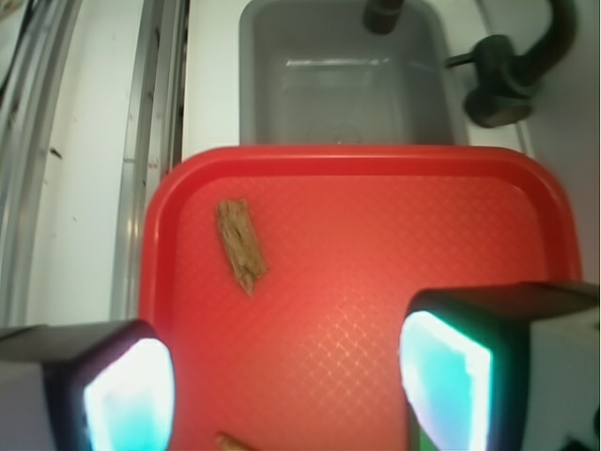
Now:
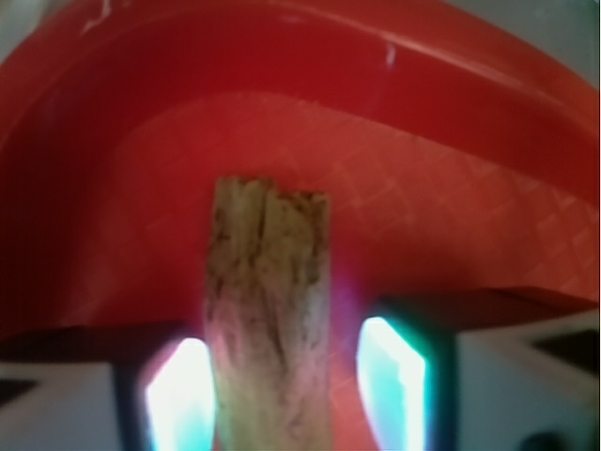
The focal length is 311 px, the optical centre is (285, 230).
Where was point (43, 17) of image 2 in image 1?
[158, 175]
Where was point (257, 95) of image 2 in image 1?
[220, 180]
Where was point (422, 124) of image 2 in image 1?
[267, 173]
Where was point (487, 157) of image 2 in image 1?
[290, 175]
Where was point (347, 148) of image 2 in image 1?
[248, 186]
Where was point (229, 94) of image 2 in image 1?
[212, 182]
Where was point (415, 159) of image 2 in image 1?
[269, 182]
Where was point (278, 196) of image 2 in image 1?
[230, 201]
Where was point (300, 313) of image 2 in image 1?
[241, 223]
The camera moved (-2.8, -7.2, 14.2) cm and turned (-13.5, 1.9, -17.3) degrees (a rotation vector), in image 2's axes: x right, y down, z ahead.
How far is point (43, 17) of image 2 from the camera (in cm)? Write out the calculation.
Same point in image 1: (158, 175)
Lens distortion: too large to triangulate
Estimated depth ≈ 5.0 cm
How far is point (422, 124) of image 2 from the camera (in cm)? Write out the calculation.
Same point in image 1: (267, 173)
Lens distortion: small
Corrected for the turn = (267, 173) rotated by (13.5, -1.9, 17.3) degrees = (286, 89)
Disparity in x = 286 - 422 = -136 px
Pixels from centre = 286 - 285 = 1 px
Depth = (focal length * move right - pixels from centre * move ahead) / disparity = (311 * (-2.8) - 1 * 14.2) / (-136) = (-870.8 - 14.2) / (-136) = -885 / (-136) = 6.5 cm
